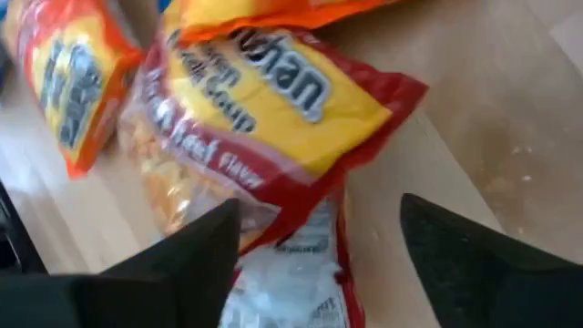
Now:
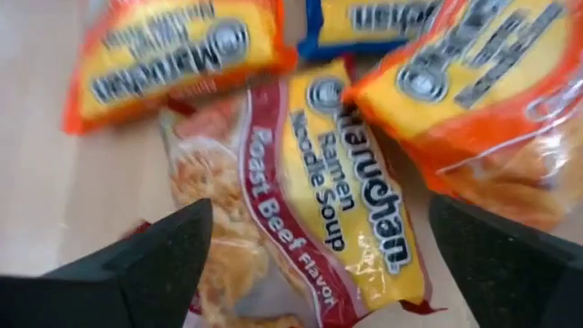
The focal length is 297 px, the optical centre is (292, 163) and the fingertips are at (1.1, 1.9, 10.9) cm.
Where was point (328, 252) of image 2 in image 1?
[244, 138]
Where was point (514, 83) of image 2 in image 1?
out of view
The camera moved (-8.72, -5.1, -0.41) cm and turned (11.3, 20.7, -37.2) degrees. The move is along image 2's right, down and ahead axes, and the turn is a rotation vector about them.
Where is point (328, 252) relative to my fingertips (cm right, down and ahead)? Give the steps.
In image 1: (244, 138)
Lens distortion: small
Without the rotation = (244, 138) rotated by (-11.3, -20.7, 37.2) degrees = (140, 130)
Shift in x = 140 - 328 = -188 px
Pixels from centre = 140 - 292 = -152 px
Depth = (focal length × move right - pixels from centre × move ahead) / shift = (297 × (-8.72) - (-152) × (-0.41)) / (-188) = (-2589.84 - 62.32) / (-188) = -2652.16 / (-188) = 14.1 cm
Right of the camera = (x - centre x) × depth / focal length = (328 - 292) × 14.1 / 297 = 1.7 cm
Down from the camera = (y - centre y) × depth / focal length = (252 - 163) × 14.1 / 297 = 4.2 cm
From the fingertips = (right, down, depth) - fingertips = (1.7, 4.2, 14.1) - (1.1, 1.9, 10.9) = (0.6, 2.3, 3.2) cm
Between the fingers? no
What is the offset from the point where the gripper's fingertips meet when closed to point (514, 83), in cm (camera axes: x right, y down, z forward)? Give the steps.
In image 1: out of view, so can't triangulate
Depth ≈ 13.1 cm
Right of the camera = (x - centre x) × depth / focal length = (514 - 292) × 13.1 / 297 = 9.8 cm
Down from the camera = (y - centre y) × depth / focal length = (83 - 163) × 13.1 / 297 = -3.5 cm
From the fingertips = (right, down, depth) - fingertips = (9.8, -3.5, 13.1) - (1.1, 1.9, 10.9) = (8.7, -5.4, 2.2) cm
Between the fingers? no
